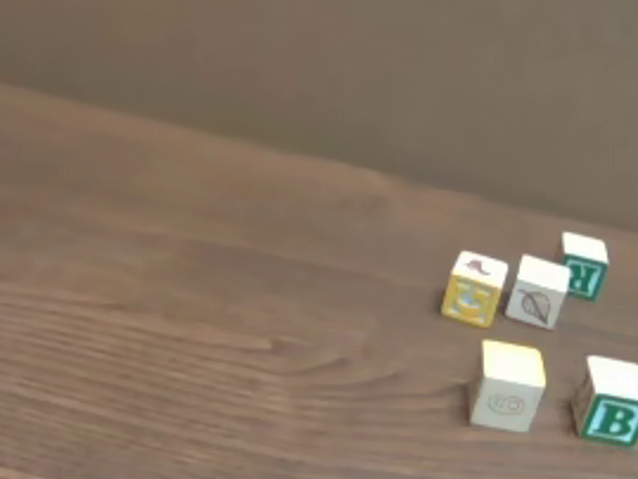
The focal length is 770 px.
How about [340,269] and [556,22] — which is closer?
[340,269]

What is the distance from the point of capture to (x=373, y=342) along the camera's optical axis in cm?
42.3

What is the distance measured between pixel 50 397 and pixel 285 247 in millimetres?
190

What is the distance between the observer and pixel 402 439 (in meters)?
0.358

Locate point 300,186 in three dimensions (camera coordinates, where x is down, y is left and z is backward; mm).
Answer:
(-39, 12, -587)

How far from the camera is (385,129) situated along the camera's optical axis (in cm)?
64.3

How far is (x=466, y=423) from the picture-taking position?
37.4 cm

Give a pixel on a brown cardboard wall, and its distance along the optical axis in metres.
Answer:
(473, 13), 0.583 metres

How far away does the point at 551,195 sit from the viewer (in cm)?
62.7

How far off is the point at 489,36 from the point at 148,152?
27.2cm

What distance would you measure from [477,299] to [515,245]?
0.422 feet

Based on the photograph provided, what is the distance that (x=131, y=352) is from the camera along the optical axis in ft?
1.274

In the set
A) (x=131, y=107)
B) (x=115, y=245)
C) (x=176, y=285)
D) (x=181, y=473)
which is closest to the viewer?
(x=181, y=473)

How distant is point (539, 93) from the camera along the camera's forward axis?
0.594 metres

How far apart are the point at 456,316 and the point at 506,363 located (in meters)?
0.087

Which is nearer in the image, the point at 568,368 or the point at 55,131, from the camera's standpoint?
the point at 568,368

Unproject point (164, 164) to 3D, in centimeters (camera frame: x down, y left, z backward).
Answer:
(-5.4, 11.0, -58.2)

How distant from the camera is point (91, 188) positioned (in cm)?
53.4
